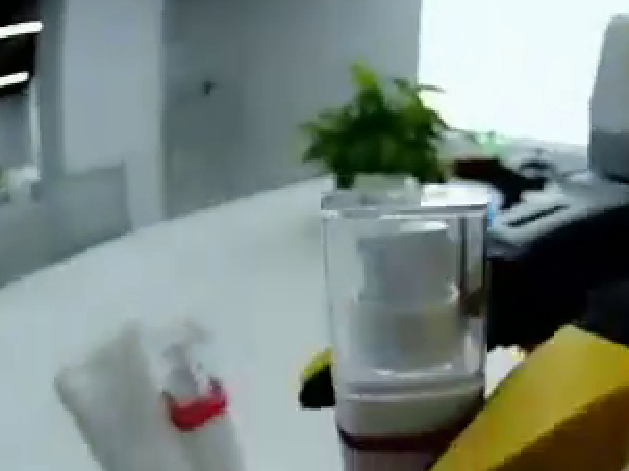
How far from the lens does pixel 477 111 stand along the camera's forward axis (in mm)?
2104

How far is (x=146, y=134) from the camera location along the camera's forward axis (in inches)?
107.28

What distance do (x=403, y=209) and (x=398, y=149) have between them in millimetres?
878

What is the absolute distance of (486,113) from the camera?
81.95 inches

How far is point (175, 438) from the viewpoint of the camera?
0.763 ft

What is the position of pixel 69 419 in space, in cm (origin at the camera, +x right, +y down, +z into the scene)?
(-29.1, 18.9, 42.0)

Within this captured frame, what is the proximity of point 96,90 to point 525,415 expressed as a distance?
2.839m

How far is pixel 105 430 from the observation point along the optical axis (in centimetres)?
19.0

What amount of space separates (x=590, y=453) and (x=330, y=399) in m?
0.058

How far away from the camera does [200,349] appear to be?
0.814 feet

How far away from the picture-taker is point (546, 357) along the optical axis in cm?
6.8

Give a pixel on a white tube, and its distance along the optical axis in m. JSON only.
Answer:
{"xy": [130, 436], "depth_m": 0.202}

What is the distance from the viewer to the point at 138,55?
249.5 cm

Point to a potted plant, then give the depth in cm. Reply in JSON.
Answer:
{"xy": [375, 134], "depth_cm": 95.0}

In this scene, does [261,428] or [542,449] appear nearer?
[542,449]

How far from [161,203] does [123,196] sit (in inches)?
43.07

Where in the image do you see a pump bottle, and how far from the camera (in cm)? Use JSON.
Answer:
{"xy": [407, 436], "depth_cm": 6.6}

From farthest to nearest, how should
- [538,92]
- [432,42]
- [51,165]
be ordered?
[51,165] → [432,42] → [538,92]

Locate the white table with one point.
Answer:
(1, 436)

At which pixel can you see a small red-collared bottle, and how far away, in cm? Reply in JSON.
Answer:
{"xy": [198, 426], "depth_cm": 23.5}

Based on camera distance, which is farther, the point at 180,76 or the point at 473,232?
the point at 180,76

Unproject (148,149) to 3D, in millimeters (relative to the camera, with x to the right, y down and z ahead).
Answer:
(-1102, -601, 2760)
